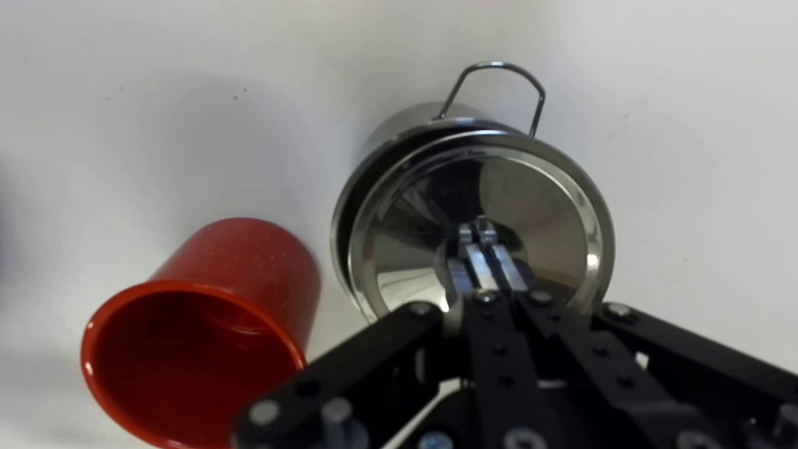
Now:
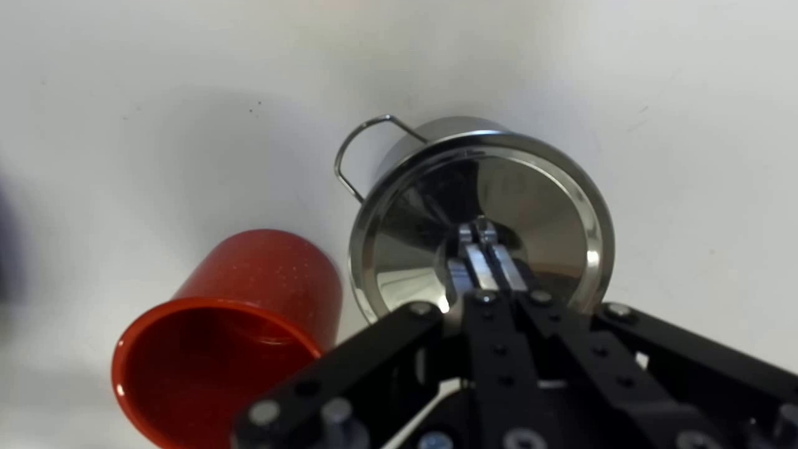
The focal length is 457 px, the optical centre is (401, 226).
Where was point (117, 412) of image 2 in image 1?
[86, 394]
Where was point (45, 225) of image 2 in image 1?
[21, 202]
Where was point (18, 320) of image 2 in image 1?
out of view
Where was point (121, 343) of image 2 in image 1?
[91, 324]
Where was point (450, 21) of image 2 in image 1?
[439, 18]
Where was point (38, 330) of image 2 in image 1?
[9, 309]
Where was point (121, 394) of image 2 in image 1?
[89, 375]
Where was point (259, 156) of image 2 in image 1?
[242, 143]
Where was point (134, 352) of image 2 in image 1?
[104, 333]
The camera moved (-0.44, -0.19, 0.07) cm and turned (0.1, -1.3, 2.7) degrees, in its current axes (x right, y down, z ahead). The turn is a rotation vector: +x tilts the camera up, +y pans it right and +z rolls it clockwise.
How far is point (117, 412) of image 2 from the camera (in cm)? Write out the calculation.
Same point in image 1: (86, 394)
Lens distortion: small
Corrected for the turn = (86, 394) rotated by (-0.1, 1.3, -2.7) degrees = (109, 407)
Disparity in x = 109 - 117 = -8 px, too small to triangulate
Estimated depth ≈ 30.0 cm
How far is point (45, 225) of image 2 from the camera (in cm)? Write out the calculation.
Same point in image 1: (21, 202)
Lens distortion: small
Corrected for the turn = (21, 202) rotated by (-0.1, 1.3, -2.7) degrees = (38, 221)
Disparity in x = 38 - 45 = -7 px, too small to triangulate
Estimated depth ≈ 24.6 cm
